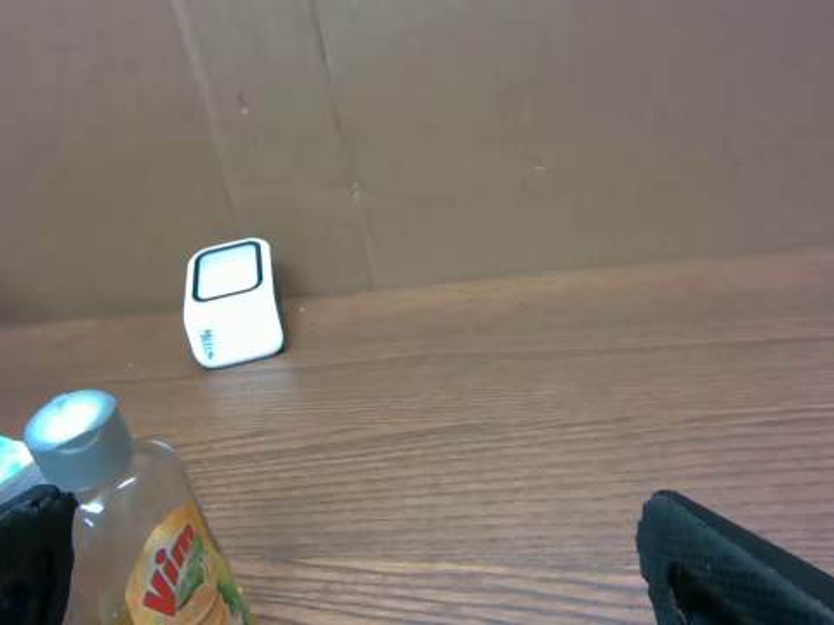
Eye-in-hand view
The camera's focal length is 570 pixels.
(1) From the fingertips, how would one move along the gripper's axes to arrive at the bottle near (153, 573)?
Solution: left by 8 cm; down by 10 cm; forward by 8 cm
